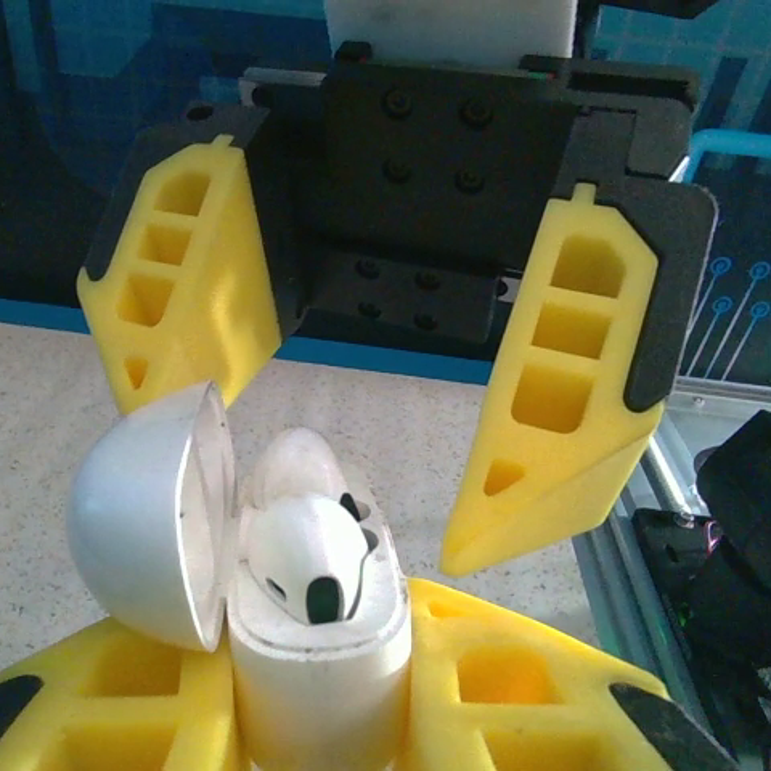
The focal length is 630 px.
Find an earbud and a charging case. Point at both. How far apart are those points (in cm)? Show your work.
Earbud: pixel (305, 542), depth ≈ 6.6 cm
Charging case: pixel (159, 518), depth ≈ 6.0 cm
Offset across the image ≈ 1.4 cm
Depth offset = 6.6 - 6.0 = 0.6 cm
Total distance = √(offset across the image² + depth offset²) = √(1.4² + 0.6²) = 1.5 cm
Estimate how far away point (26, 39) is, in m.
0.55
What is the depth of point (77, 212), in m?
0.63
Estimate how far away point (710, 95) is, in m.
0.51
